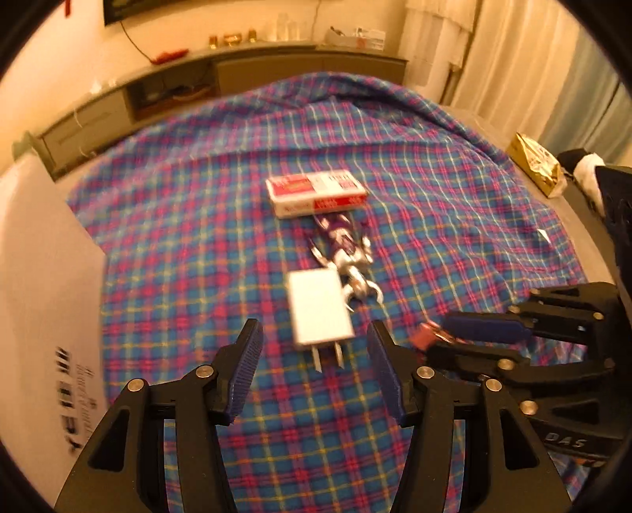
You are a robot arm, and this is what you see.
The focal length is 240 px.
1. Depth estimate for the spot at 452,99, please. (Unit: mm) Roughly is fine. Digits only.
1290
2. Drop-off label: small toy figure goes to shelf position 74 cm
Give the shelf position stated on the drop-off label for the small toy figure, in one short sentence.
The stated shelf position is 74 cm.
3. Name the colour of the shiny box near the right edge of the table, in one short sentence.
The shiny box is gold.
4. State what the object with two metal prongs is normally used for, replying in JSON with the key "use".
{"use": "plugging into a power outlet to charge devices"}
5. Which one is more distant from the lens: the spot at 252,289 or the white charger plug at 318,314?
spot at 252,289
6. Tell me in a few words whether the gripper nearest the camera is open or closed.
It is open.
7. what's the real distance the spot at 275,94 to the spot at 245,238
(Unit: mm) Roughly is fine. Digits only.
233
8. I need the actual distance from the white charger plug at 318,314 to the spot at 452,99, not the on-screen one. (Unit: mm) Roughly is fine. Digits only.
1987
